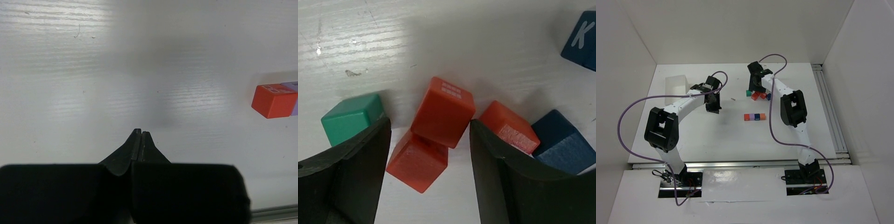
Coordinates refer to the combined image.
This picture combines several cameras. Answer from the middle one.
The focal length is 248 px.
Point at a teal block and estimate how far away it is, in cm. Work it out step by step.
Location: (351, 118)
Opposite edges: (325, 130), (381, 101)
Size in the image = √((381 - 325)² + (130 - 101)²) = 63 px
Physical size ≈ 3.9 cm
Distance from the camera = focal length · physical size / size in the image = 248 · 3.9 / 63 = 15.4 cm
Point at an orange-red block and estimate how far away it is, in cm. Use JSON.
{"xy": [509, 127], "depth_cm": 14.2}
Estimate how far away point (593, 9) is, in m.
0.146
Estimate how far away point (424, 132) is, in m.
0.147
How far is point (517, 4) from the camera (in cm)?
14.8
